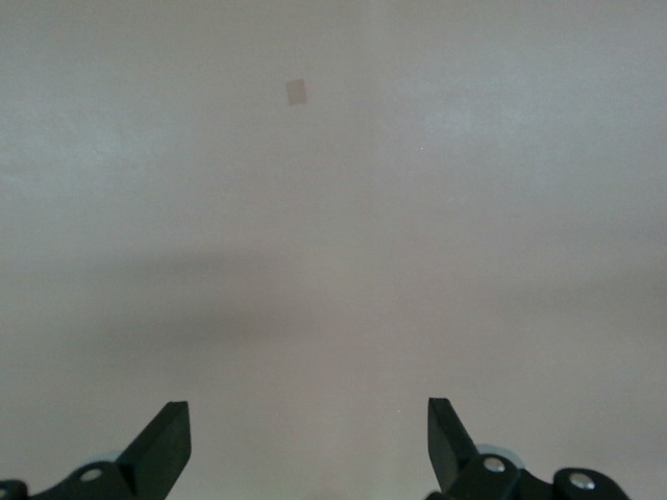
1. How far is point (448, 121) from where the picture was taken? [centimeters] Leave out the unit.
51.9
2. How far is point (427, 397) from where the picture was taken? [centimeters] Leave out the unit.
59.7
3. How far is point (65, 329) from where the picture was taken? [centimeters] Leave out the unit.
57.1
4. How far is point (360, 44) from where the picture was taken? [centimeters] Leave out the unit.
50.0
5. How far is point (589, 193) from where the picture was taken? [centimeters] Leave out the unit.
53.8
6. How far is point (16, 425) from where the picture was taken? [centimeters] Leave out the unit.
59.9
